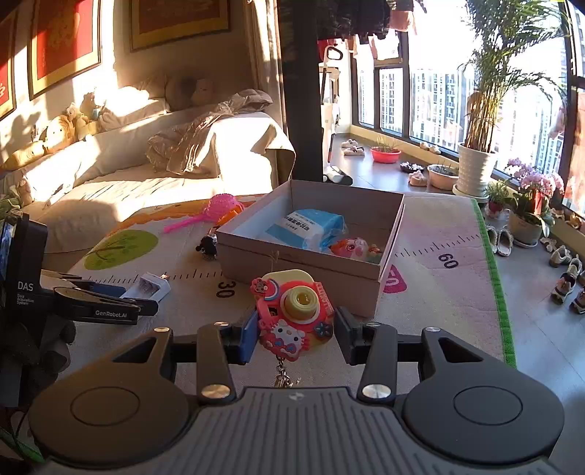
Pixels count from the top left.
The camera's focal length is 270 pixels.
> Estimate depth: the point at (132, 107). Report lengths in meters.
1.274 meters.
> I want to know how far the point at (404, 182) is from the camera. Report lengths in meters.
2.183 meters.
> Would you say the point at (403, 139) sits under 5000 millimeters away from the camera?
Yes.
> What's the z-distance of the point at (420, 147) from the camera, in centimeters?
252.5 centimeters.
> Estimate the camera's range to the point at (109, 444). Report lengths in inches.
1.3 inches.
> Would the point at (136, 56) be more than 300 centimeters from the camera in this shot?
No.
